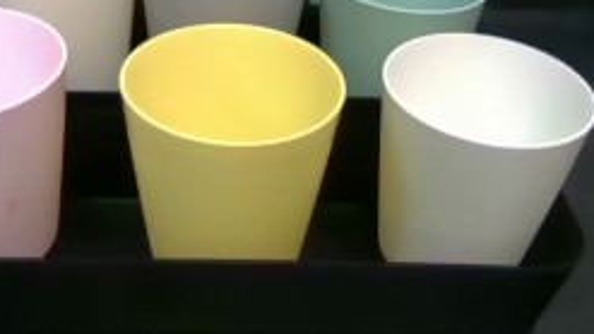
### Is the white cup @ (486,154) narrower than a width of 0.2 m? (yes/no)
Yes.

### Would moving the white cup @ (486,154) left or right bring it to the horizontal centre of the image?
Left.

